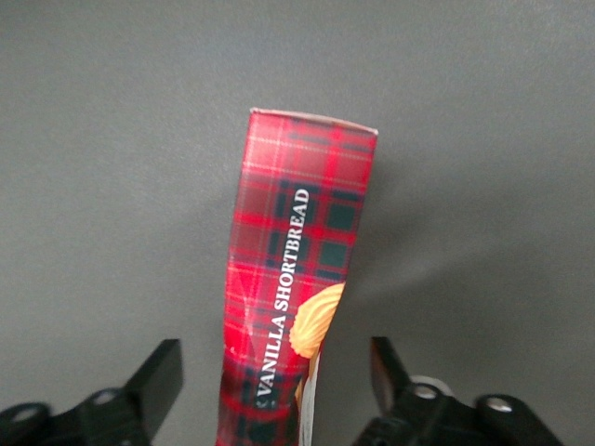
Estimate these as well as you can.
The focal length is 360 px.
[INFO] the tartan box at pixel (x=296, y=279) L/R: right
